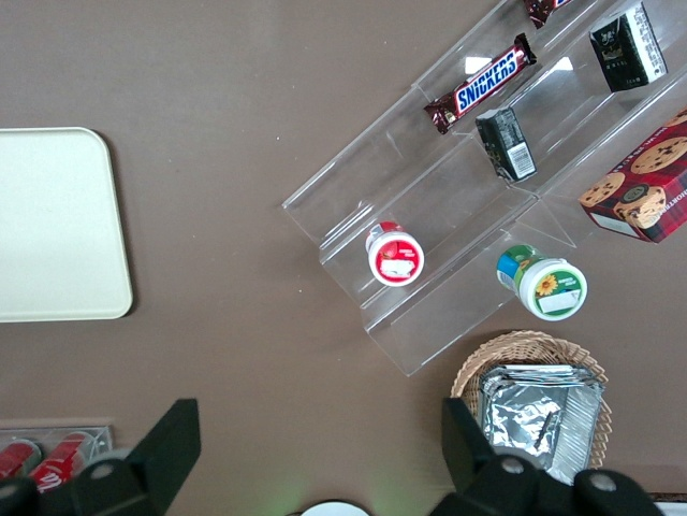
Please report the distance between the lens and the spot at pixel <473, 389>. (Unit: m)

0.627 metres

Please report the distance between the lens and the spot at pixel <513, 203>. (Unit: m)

0.552 metres

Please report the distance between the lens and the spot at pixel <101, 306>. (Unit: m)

0.587 metres

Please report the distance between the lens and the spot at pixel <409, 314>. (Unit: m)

0.559 metres

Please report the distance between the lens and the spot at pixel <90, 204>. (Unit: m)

0.551 metres

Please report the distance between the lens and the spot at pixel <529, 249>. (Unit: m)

0.402 metres

